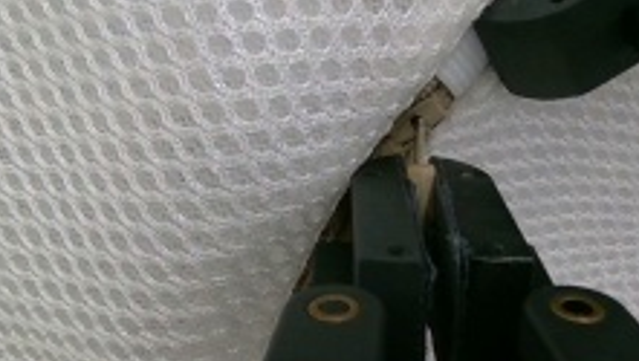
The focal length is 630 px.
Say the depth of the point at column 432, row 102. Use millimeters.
~121 millimeters

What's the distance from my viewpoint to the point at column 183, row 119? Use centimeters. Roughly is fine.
~11 centimeters

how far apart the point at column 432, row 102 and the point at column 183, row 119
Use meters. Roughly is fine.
~0.05 meters

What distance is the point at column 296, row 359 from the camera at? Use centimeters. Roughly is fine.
~6 centimeters

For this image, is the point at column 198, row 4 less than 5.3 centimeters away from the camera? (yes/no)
no

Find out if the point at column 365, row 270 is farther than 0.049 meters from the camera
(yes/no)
yes

